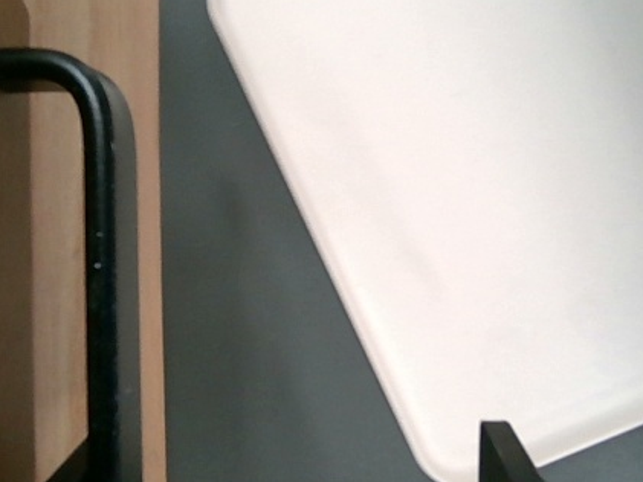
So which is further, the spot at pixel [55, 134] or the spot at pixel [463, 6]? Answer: The spot at pixel [463, 6].
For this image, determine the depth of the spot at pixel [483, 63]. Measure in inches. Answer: Roughly 15 inches.
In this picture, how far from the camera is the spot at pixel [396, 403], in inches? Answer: Roughly 15 inches.
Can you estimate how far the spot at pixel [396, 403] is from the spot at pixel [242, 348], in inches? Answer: Roughly 4 inches.
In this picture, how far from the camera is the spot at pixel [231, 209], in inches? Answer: Roughly 16 inches.
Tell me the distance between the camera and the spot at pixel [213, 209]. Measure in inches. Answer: Roughly 16 inches.
